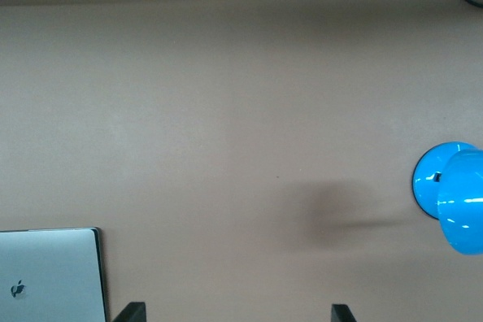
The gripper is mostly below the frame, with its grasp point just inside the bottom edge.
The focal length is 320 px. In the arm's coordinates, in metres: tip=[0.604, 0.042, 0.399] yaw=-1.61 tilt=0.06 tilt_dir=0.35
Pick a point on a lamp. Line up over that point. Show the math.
Lamp: at (465, 186)
Spot straight below the gripper: (259, 215)
Gap right in the picture ≈ 0.221 m
Gap up in the picture ≈ 0.057 m
Picture right, in the arm's axes = (cos(yaw), sin(yaw)) = (cos(-1.61), sin(-1.61)) = (-0.039, -0.999)
Picture up, in the arm's axes = (-sin(yaw), cos(yaw)) = (0.999, -0.039)
Move = gap right × picture right + gap up × picture up = 0.221 × (-0.039, -0.999) + 0.057 × (0.999, -0.039) = (0.048, -0.223) m
Goal = tip + move = (0.604, 0.042) + (0.048, -0.223) = (0.652, -0.181) m
Length of the move = √(0.048² + (-0.223)²) = 0.228 m
Already lined up (within 0.02 m)? 0.228 ≥ 0.02, so no
